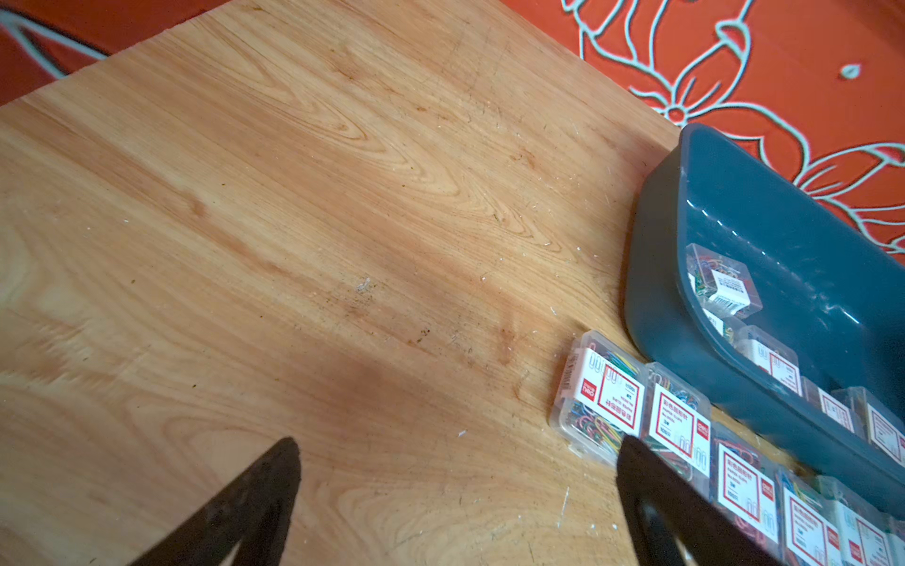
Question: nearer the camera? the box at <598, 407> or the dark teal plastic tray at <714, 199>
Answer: Of the box at <598, 407> and the dark teal plastic tray at <714, 199>, the lower depth value goes to the box.

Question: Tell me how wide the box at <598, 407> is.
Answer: In reality, the box at <598, 407> is 54 mm wide.

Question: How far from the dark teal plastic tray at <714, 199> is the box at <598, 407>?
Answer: Between the box at <598, 407> and the dark teal plastic tray at <714, 199>, the distance is 298 mm.

